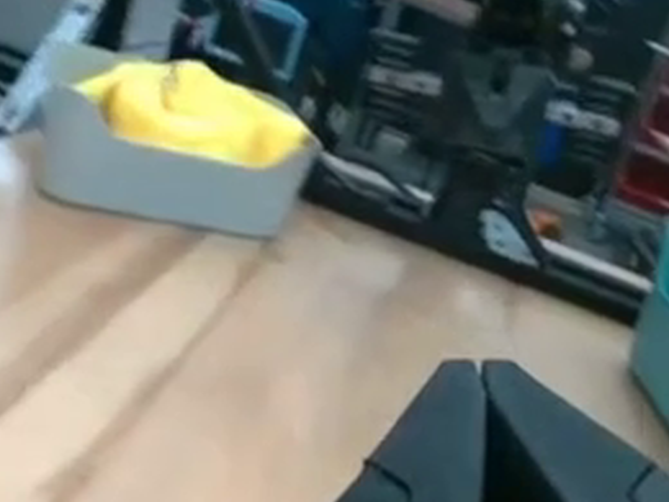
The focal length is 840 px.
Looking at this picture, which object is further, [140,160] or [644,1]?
[644,1]

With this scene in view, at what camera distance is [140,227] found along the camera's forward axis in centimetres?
58.9

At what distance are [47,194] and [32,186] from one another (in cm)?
1.5

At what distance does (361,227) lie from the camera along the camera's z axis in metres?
0.74

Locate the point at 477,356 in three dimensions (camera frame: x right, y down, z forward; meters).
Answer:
(0.099, 0.073, 0.571)

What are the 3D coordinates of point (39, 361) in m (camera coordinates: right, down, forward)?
(-0.139, 0.053, 0.407)

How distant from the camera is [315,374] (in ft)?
1.57

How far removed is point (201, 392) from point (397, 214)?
14.28 inches

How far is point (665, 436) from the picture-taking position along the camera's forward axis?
1.800 feet

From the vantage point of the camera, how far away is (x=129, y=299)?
0.49m

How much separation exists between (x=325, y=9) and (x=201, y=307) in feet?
7.41

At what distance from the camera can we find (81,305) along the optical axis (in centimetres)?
46.7

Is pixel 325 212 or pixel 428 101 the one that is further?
pixel 325 212

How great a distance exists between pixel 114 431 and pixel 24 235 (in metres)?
0.19

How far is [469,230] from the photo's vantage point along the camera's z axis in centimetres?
74.4

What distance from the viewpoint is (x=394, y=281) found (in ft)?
2.14

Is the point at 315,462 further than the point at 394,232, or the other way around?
the point at 394,232

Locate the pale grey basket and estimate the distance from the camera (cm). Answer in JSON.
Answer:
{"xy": [153, 176], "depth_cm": 59.3}
